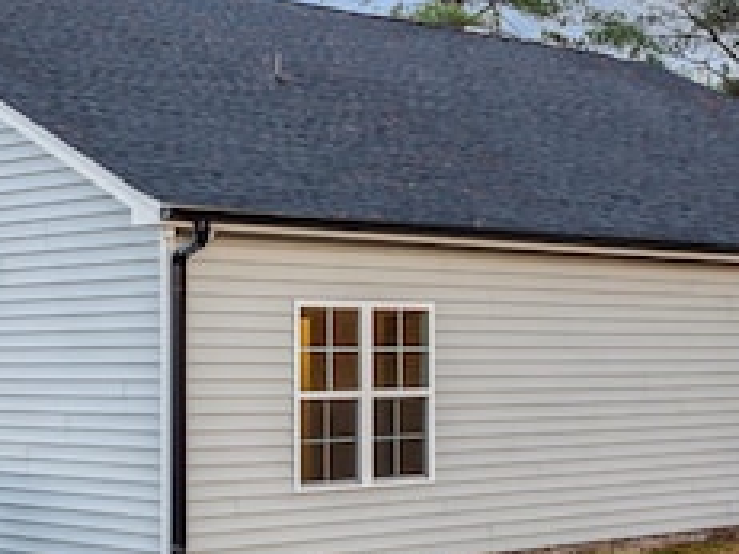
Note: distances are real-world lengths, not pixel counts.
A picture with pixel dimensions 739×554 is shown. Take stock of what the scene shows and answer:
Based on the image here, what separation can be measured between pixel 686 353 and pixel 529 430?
82.0 inches

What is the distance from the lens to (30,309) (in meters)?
11.2

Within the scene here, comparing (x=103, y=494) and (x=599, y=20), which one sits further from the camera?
(x=599, y=20)

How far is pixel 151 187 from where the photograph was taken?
10228 mm

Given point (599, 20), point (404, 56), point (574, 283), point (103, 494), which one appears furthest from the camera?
point (599, 20)

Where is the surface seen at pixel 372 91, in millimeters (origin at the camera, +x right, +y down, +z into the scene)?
(17, -1714, 14955)

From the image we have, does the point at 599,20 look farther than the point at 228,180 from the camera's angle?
Yes

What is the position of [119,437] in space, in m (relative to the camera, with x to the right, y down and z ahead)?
(-1.67, 1.07, 10.55)

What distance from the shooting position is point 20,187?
1130cm

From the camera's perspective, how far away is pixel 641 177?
1532 centimetres

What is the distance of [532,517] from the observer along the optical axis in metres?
12.7

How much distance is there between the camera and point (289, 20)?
1677cm

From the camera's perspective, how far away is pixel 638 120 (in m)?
18.0

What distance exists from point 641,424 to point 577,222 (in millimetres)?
1923

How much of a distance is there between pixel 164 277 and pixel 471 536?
347 centimetres

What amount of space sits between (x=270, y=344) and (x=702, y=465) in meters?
5.02

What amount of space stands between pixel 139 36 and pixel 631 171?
4836 millimetres

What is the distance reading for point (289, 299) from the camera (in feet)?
36.1

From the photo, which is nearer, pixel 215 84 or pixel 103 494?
pixel 103 494

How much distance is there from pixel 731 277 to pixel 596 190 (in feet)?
4.82

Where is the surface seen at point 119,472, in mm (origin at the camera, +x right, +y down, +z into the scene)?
(-1672, 1308, 10542)

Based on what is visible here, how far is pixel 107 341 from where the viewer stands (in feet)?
35.0

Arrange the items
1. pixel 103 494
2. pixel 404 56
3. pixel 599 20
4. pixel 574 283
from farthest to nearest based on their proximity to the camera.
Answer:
pixel 599 20
pixel 404 56
pixel 574 283
pixel 103 494
